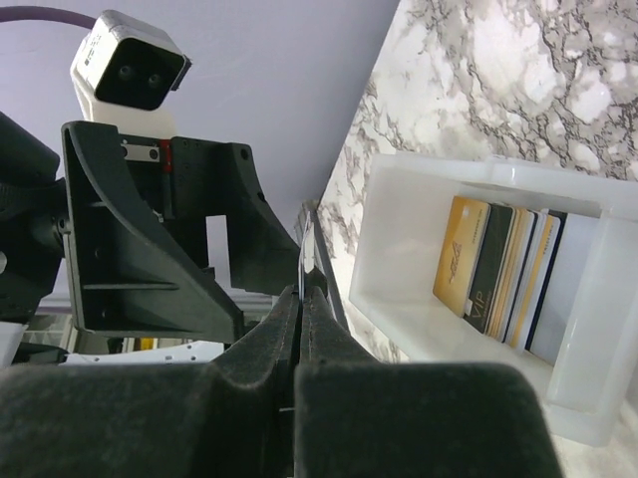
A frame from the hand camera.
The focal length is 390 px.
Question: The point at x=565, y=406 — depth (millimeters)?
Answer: Estimated at 181 mm.

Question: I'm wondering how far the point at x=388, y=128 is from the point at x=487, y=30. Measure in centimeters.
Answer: approx 15.6 cm

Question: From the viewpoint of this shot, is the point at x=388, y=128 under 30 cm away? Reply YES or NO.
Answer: NO

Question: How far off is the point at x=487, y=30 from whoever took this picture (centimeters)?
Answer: The camera is 30.3 cm from the point at x=487, y=30.

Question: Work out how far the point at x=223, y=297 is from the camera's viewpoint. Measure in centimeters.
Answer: Its depth is about 17.2 cm.

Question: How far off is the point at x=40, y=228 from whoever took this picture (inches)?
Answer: Approximately 10.1 in.

